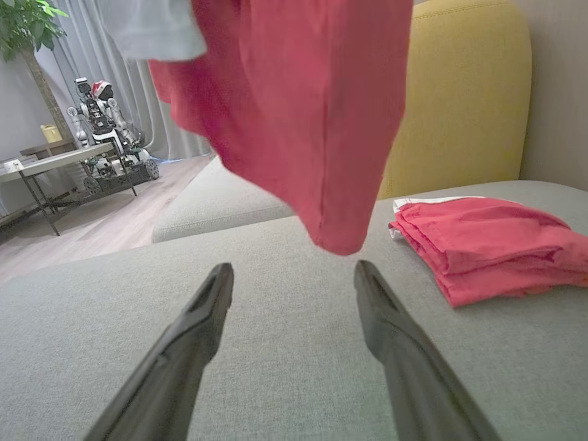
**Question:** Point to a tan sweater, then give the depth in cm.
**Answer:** Can't see any tan sweater

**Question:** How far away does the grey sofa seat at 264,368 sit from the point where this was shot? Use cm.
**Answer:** 24.9

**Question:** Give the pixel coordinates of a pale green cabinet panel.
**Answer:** Not in this picture

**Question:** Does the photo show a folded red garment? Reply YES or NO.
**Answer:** YES

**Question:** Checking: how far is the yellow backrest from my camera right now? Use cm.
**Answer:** 59.6

